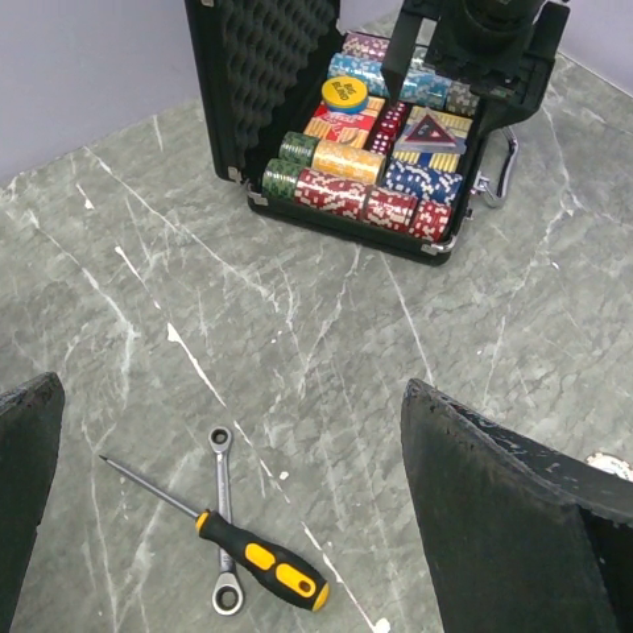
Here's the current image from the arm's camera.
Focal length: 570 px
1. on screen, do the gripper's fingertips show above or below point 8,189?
The gripper's fingertips appear below point 8,189 in the photo.
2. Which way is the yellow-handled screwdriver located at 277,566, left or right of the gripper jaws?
For the yellow-handled screwdriver located at 277,566, it's right.
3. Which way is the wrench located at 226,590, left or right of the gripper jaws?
For the wrench located at 226,590, it's left.
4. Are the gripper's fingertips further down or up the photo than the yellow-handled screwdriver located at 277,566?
In the photo, the gripper's fingertips appear further up.
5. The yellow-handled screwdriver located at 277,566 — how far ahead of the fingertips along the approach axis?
Around 33 millimeters forward.
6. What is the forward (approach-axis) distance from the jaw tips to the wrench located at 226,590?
Close to 25 millimeters.
